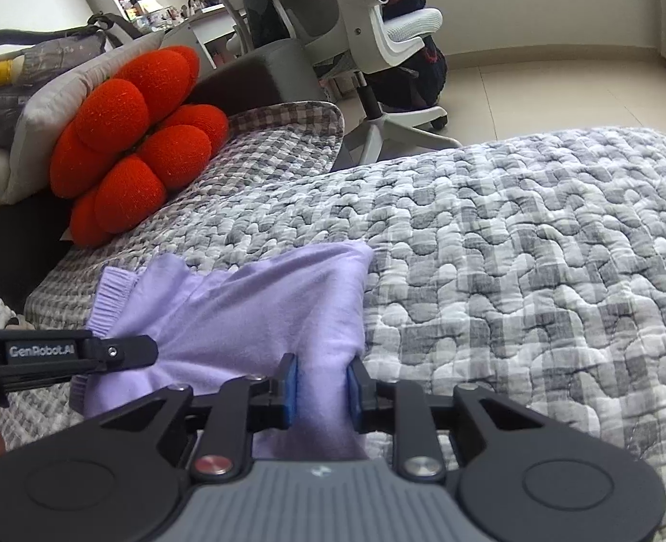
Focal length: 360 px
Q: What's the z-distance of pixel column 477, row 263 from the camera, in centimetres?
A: I'd say 20 centimetres.
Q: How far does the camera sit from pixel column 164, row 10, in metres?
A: About 1.20 metres.
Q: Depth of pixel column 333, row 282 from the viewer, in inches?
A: Approximately 7 inches.
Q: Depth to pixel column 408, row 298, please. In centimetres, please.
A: About 20 centimetres.
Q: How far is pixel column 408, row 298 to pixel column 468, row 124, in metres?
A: Somewhere around 1.26 metres.
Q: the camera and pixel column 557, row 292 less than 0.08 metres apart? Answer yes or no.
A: No
